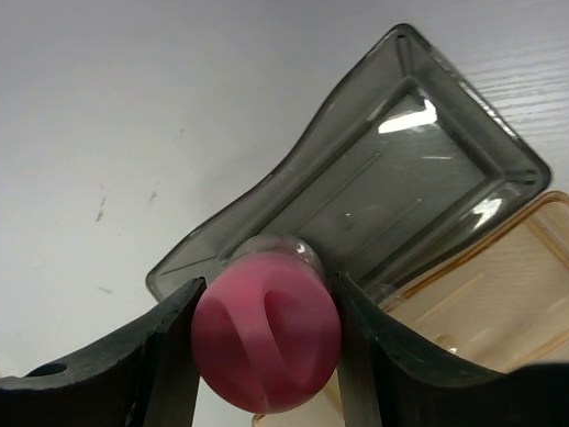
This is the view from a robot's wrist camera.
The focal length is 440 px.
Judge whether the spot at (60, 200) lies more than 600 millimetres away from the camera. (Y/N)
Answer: N
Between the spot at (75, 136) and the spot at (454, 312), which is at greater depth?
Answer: The spot at (75, 136), I'd say.
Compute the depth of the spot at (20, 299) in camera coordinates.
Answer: It's about 321 millimetres away.
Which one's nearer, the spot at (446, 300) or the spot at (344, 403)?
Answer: Looks like the spot at (344, 403).
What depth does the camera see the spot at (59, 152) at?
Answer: 298 millimetres or so.
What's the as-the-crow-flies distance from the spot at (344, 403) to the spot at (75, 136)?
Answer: Estimated: 257 millimetres.
